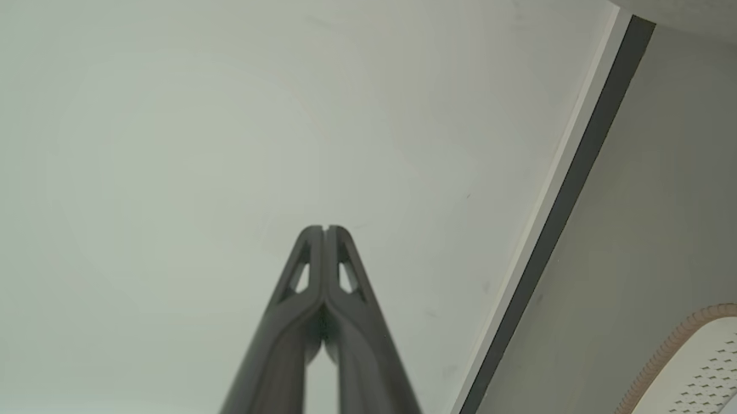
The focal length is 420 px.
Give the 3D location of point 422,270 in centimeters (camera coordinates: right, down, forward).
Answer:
(10.0, 11.9, 79.9)

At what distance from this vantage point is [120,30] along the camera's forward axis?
520 mm

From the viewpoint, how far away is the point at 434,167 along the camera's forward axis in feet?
2.26

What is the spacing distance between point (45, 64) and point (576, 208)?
2.811 ft

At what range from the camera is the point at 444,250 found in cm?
78.1

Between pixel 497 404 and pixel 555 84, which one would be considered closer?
pixel 555 84

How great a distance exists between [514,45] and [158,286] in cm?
71.8

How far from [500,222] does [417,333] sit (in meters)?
0.30

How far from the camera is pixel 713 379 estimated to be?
0.43m

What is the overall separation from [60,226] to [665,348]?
842 mm

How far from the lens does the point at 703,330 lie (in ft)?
1.27

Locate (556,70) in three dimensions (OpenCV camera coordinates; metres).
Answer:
(0.274, -0.200, 0.632)

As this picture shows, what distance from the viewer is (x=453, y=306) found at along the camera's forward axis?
860 mm

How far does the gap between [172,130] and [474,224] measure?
0.53 m

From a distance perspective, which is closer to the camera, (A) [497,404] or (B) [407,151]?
(B) [407,151]

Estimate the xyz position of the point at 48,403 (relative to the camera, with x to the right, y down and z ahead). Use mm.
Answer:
(-732, 453, 868)

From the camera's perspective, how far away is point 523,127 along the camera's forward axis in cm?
67.3

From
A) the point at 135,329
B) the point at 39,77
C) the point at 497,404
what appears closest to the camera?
the point at 39,77

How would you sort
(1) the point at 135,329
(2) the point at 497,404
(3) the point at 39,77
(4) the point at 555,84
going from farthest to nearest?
(2) the point at 497,404
(1) the point at 135,329
(4) the point at 555,84
(3) the point at 39,77

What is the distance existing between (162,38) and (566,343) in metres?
0.81

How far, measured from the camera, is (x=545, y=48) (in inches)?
24.17

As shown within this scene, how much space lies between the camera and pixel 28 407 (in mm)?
867

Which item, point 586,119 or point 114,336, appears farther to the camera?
point 114,336
